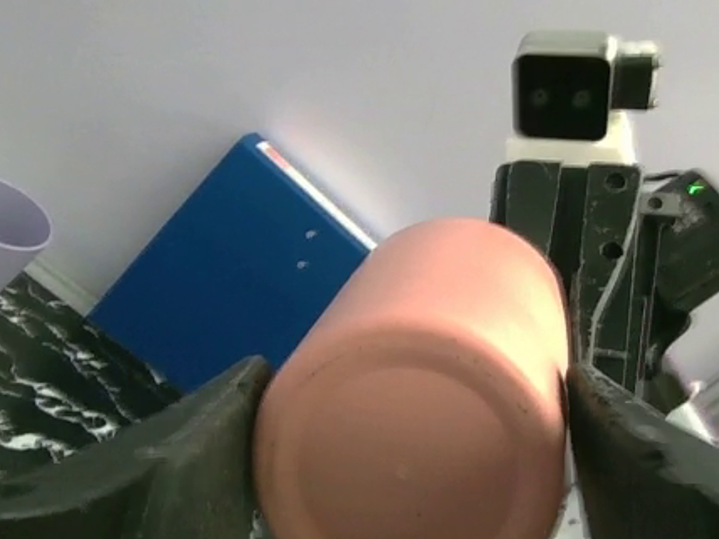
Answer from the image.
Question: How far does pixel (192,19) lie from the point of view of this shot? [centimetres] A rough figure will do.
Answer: 71cm or so.

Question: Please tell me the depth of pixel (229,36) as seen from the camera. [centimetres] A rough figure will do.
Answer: About 71cm.

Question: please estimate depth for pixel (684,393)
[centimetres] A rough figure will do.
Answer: About 39cm.

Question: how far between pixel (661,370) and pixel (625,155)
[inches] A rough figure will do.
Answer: approx 6in

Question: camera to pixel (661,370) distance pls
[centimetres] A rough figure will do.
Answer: Depth: 36cm.

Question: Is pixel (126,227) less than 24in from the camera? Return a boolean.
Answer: false

